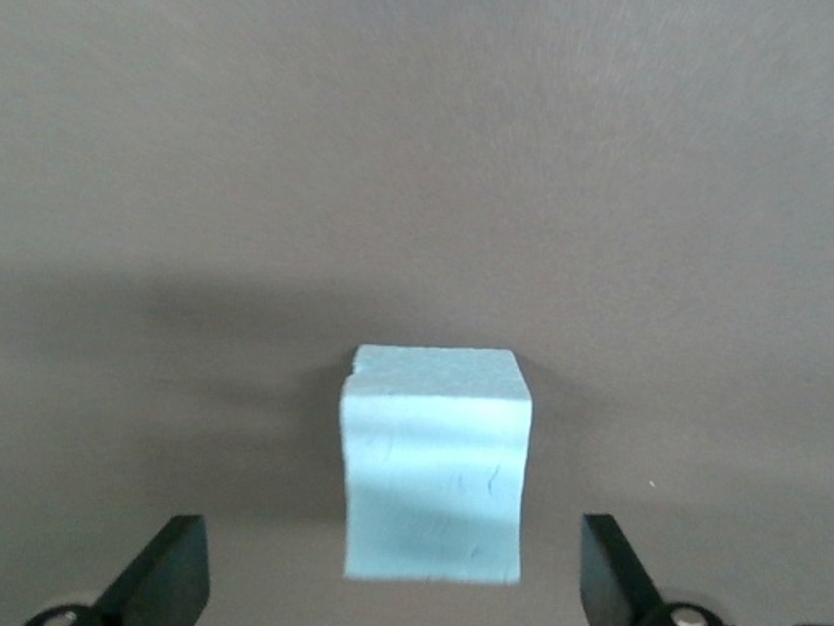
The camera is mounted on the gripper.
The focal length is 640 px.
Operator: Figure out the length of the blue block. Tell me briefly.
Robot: The estimated length of the blue block is 8.3 cm.
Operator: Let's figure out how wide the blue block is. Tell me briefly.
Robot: The width of the blue block is 5.5 cm.
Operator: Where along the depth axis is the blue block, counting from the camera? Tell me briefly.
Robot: The blue block has a depth from the camera of 19.3 cm.
